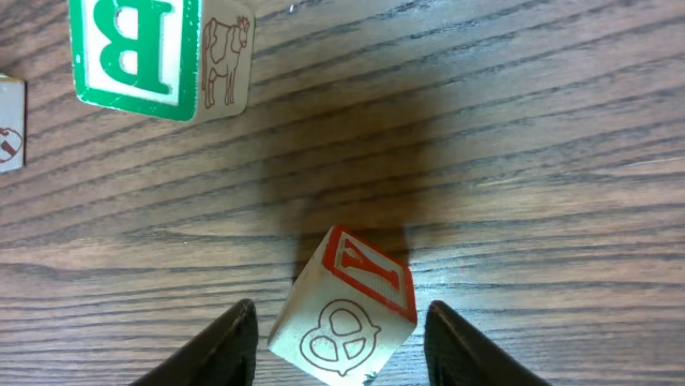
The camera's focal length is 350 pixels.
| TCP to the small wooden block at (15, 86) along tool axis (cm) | 4.1 |
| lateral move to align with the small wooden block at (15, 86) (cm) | left 10.3 |
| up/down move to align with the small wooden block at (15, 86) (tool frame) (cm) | up 5.6 |
